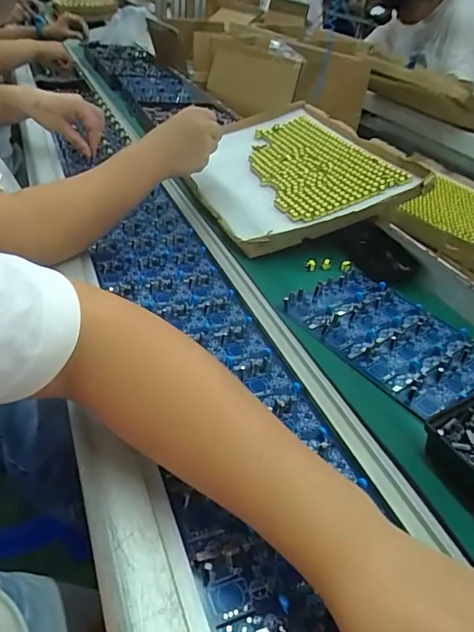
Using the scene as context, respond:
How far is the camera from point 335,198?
22.72 inches

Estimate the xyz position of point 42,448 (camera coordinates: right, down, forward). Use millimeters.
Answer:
(-248, 168, 599)

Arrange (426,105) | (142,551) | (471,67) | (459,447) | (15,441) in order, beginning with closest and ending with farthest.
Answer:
(142,551) < (459,447) < (15,441) < (426,105) < (471,67)

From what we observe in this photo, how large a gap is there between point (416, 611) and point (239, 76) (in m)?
1.038

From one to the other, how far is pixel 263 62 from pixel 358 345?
685mm

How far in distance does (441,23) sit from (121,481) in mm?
1463

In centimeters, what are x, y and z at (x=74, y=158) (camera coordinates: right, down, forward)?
(-26.2, -25.5, 76.1)

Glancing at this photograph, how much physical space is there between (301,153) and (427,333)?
0.339m

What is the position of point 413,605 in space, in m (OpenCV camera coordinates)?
(0.074, 0.122, 0.198)

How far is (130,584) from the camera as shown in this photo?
25.9 cm

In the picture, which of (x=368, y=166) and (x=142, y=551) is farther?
(x=368, y=166)

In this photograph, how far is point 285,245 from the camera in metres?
0.538

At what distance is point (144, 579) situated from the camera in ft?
0.857

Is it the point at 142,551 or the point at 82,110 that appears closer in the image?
the point at 142,551

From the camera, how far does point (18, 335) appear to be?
0.818 ft

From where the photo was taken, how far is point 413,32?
129.4cm

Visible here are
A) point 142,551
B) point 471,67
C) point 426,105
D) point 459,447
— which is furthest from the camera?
point 471,67

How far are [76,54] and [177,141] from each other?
0.887 meters

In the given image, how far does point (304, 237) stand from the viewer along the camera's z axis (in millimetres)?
540

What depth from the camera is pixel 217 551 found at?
0.288 m

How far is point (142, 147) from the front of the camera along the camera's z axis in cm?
54.0

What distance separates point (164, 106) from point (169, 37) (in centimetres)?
43.6

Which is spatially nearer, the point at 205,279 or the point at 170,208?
the point at 205,279
